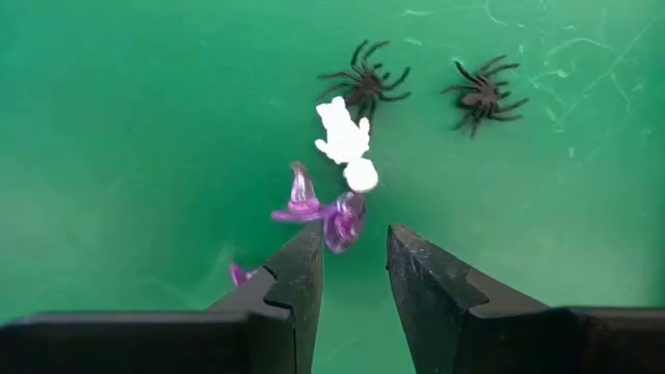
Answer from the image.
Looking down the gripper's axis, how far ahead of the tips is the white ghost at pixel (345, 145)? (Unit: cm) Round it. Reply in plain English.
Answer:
Around 3 cm forward.
